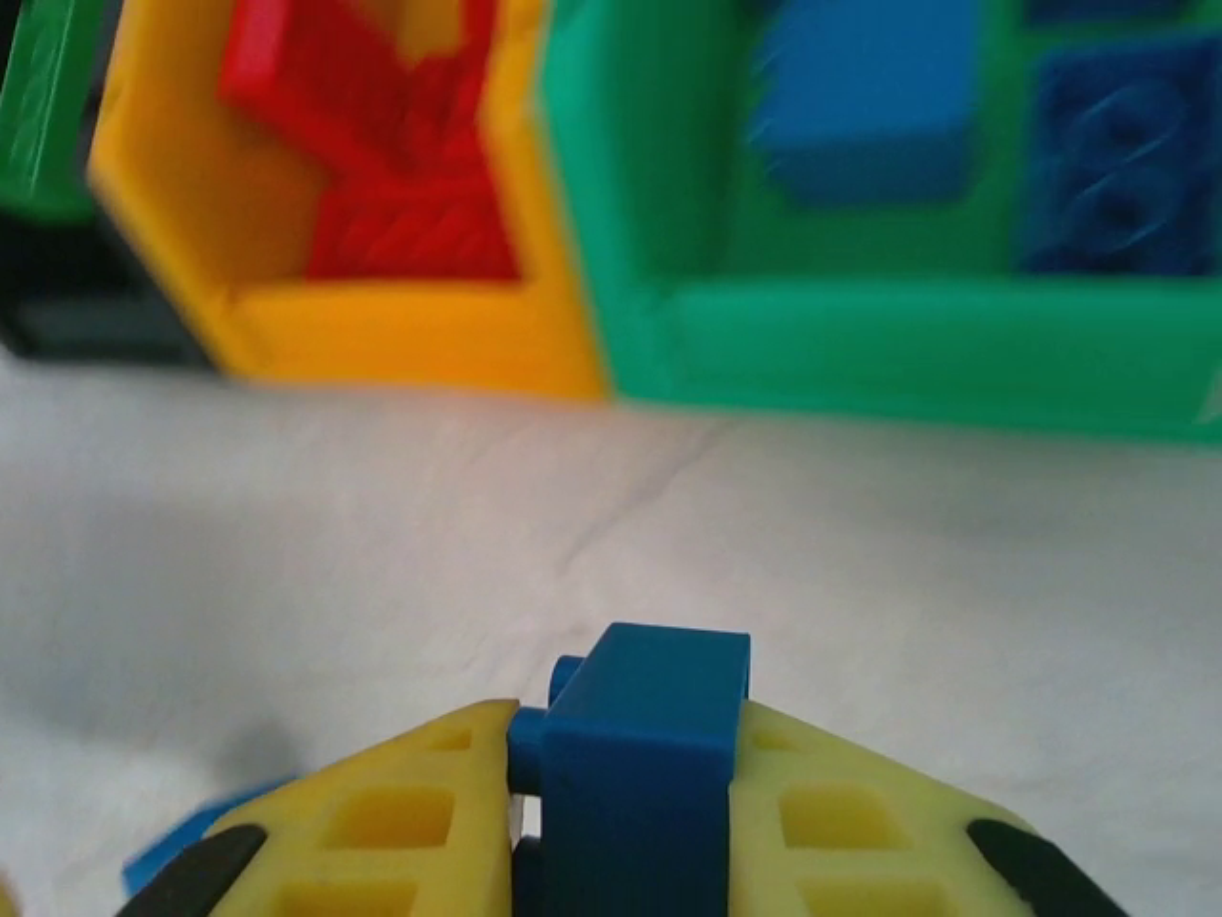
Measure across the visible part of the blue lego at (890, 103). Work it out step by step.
True span ~ 4.1 cm
Opposite edges: (758, 103), (978, 103)
Apparent span = 978 - 758 = 220 px
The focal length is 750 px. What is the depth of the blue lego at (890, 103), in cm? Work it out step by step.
Depth = focal length * true span / apparent span = 750 * 4.1 / 220 = 14.0 cm
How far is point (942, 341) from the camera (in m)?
0.127
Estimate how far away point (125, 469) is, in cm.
28.4
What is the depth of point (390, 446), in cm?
22.9
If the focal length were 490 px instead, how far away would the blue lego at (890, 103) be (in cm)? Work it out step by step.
Depth = focal length * true span / apparent span = 490 * 4.1 / 220 = 9.1 cm
